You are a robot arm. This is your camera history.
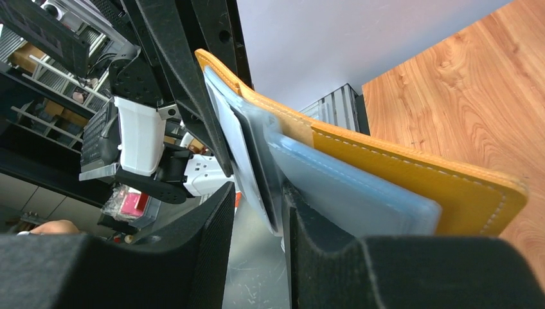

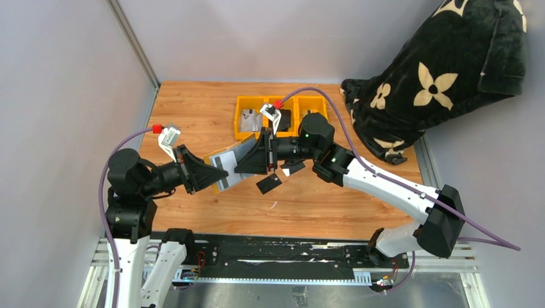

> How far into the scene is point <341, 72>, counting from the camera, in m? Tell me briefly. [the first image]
The camera sees point <341, 72> at a depth of 0.666 m.
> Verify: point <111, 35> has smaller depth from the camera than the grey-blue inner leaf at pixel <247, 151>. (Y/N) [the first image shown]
N.
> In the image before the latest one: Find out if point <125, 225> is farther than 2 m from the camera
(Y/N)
Y.
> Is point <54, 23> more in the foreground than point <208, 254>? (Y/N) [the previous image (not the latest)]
N.
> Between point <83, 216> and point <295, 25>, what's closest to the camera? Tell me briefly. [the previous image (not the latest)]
Of point <83, 216> and point <295, 25>, the lower depth value goes to point <295, 25>.
